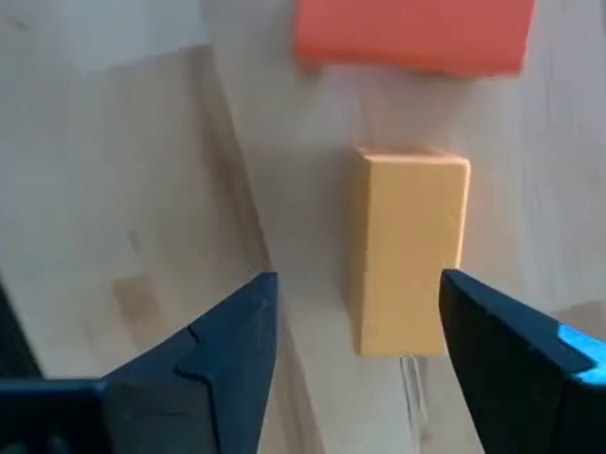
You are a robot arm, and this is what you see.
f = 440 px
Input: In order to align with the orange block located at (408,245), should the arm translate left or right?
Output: Right
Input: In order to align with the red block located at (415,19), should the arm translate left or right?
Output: Right
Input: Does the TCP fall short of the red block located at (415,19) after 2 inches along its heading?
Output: No
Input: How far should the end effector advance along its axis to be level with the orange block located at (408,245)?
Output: ~0.6 inches
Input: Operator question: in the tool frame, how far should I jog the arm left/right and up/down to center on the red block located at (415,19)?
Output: Right 0.5 inches, up 2.5 inches
